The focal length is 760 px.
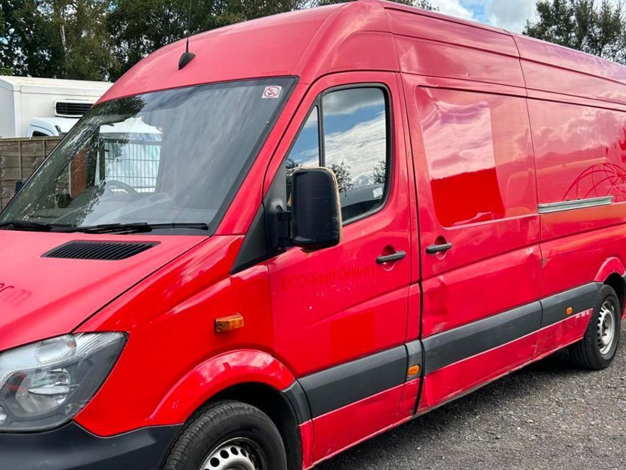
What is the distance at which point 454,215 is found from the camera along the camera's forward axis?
443 cm

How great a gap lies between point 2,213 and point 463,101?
2764 mm

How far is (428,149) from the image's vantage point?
14.1ft

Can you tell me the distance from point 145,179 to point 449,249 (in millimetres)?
1769

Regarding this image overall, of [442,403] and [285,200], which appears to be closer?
[285,200]

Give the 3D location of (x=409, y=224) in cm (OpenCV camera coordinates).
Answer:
(51, -5, 407)

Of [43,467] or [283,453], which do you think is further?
[283,453]

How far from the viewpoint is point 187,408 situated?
2.92 m

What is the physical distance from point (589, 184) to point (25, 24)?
3010cm

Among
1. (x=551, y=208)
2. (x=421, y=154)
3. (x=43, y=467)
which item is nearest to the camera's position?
(x=43, y=467)

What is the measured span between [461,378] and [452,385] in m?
0.10

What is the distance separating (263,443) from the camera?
3270mm

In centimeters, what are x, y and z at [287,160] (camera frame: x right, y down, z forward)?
(-12, -33, 344)

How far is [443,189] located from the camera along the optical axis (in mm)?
4372

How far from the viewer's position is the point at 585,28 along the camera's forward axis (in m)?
36.5

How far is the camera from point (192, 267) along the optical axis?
3.00 metres

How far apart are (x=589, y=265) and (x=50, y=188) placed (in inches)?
161

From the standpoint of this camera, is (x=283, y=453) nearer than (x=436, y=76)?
Yes

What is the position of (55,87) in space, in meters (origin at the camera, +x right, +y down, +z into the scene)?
(-4.15, -2.38, 12.07)

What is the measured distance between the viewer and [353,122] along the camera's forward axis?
3.86 metres

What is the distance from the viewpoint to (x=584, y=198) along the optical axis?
5.93 m

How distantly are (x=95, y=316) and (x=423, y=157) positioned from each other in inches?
86.3

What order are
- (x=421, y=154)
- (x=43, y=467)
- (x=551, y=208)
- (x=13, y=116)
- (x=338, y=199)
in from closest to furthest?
(x=43, y=467), (x=338, y=199), (x=421, y=154), (x=551, y=208), (x=13, y=116)
